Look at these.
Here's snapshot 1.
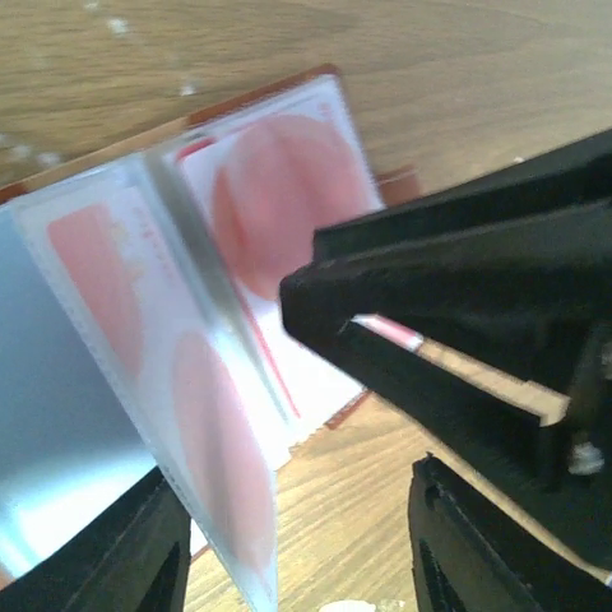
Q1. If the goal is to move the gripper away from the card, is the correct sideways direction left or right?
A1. Right

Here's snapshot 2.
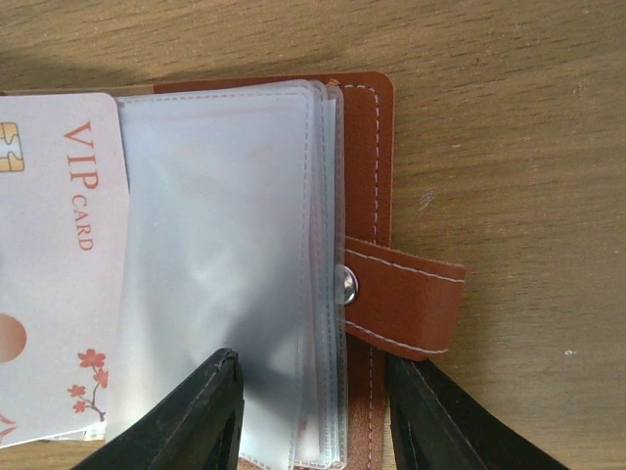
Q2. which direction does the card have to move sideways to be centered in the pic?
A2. Right

